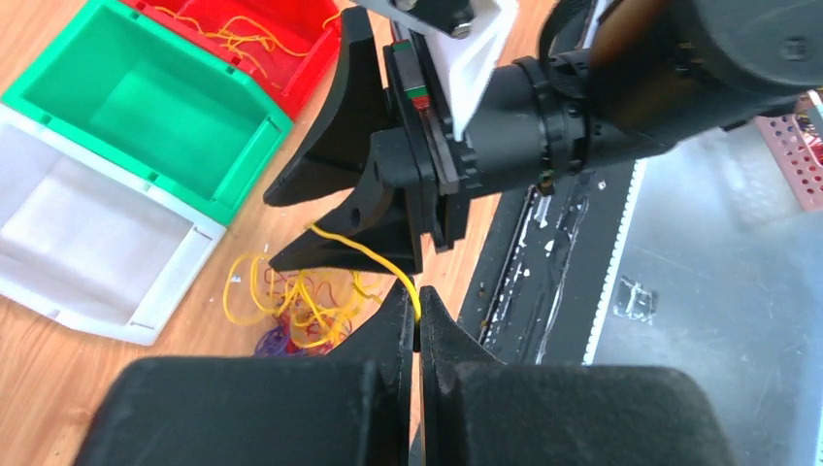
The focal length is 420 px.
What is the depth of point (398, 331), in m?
0.095
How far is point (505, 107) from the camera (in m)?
0.168
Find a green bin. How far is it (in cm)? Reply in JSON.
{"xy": [124, 87], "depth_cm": 41.2}
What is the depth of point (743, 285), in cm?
54.0
